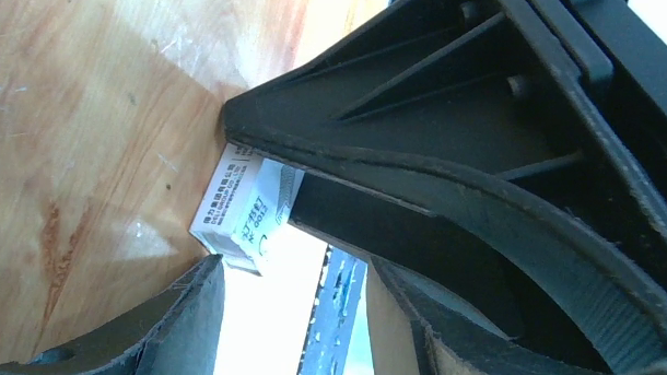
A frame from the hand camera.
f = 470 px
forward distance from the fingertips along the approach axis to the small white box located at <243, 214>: 0.5 centimeters
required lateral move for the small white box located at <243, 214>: Left
